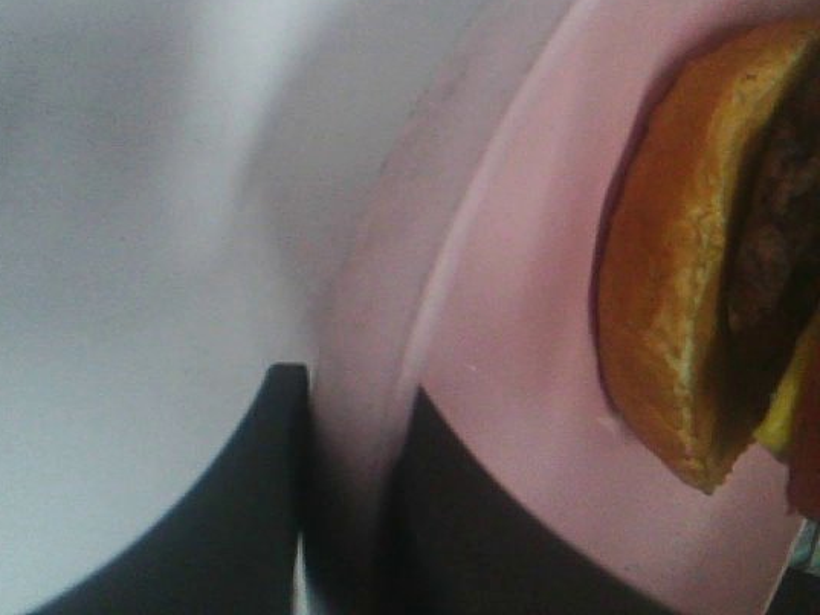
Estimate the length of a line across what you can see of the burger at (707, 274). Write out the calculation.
True size ~ 8.7 cm
Opposite edges: (707, 51), (707, 493)
Apparent size = 493 - 51 = 442 px
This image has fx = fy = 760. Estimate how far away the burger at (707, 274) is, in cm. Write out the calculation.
Distance = focal length * true size / apparent size = 760 * 8.7 / 442 = 15.0 cm
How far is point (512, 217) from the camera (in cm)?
14.0
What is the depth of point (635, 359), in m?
0.153
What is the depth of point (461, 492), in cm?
8.1
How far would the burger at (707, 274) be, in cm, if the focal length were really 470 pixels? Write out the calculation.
Distance = focal length * true size / apparent size = 470 * 8.7 / 442 = 9.3 cm
